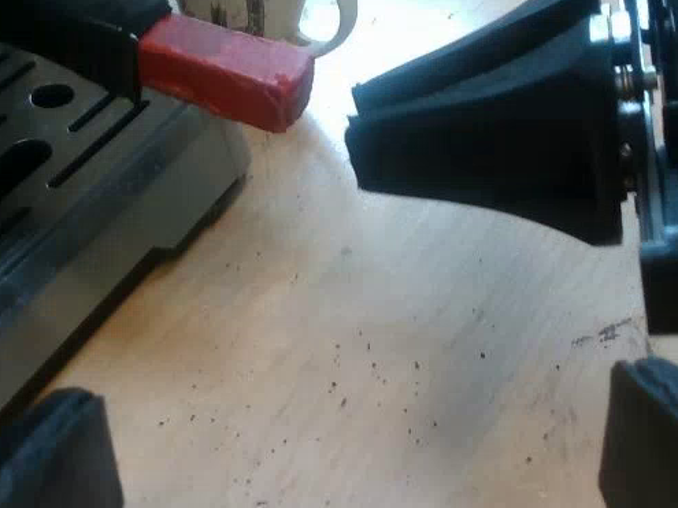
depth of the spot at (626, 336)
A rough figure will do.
14 inches
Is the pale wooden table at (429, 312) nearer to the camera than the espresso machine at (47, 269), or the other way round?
the espresso machine
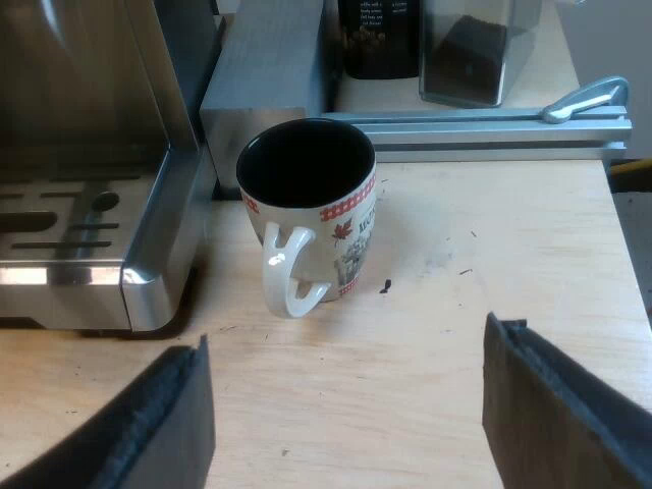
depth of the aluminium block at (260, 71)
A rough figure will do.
19 inches
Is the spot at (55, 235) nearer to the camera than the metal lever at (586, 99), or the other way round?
the spot at (55, 235)
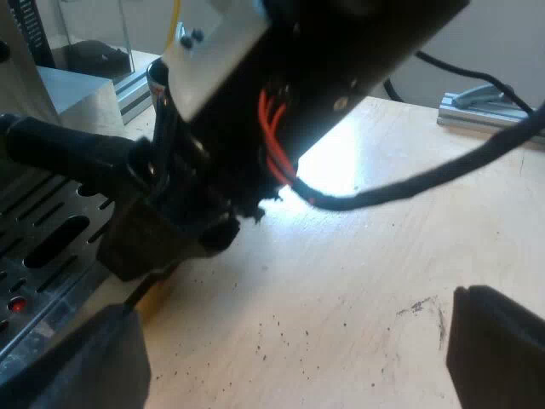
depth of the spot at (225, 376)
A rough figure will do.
13 inches
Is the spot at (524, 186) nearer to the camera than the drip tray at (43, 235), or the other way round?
the drip tray at (43, 235)
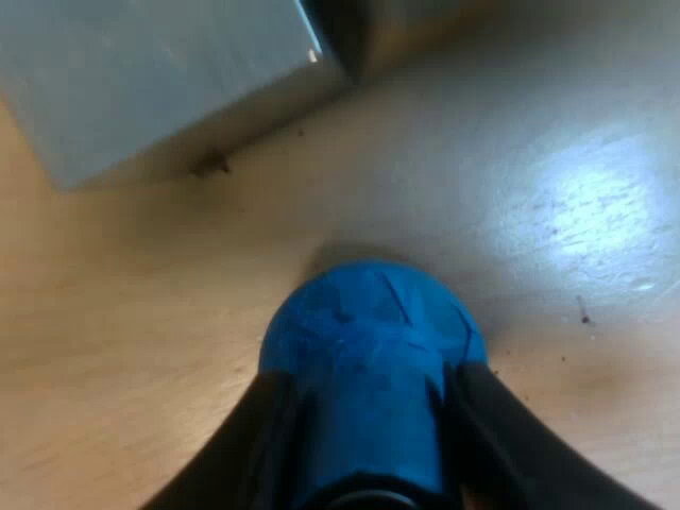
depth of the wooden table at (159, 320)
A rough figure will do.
7 inches
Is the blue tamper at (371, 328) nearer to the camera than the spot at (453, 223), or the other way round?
the blue tamper at (371, 328)
